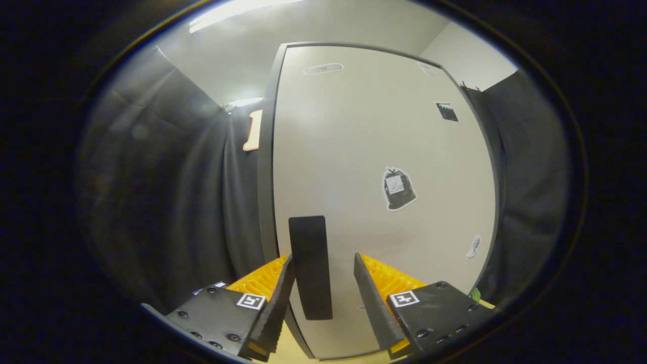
The camera's distance to point (244, 216) comes out to 66 centimetres.
The distance between the lens and point (198, 166) is 56 centimetres.
From the viewpoint of this photo, point (250, 135) is 70 centimetres away.
Looking through the camera, point (203, 213) is about 57 centimetres away.
Looking through the camera, point (208, 227) is about 57 centimetres away.
Point (245, 119) lies at roughly 74 centimetres from the camera.
The vector from point (245, 119) to point (198, 166) has a length of 38 centimetres.
